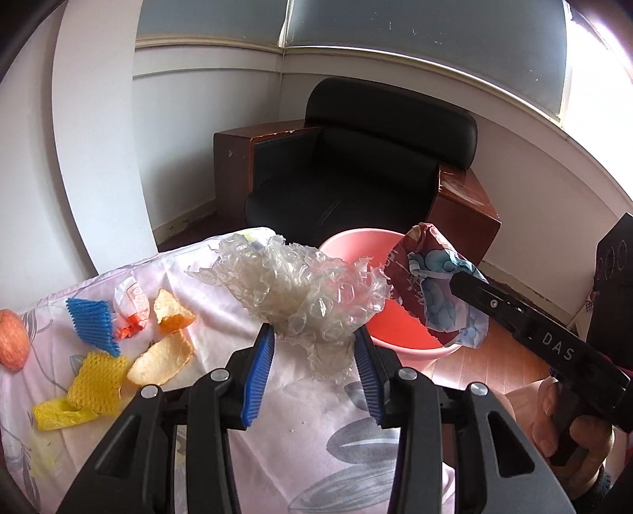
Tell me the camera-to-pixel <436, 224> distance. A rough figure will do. 52 cm
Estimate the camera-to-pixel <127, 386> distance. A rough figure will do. 16 cm
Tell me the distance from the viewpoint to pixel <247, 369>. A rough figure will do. 8 cm
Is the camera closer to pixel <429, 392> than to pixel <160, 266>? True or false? true
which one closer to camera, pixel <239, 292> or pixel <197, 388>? pixel <197, 388>
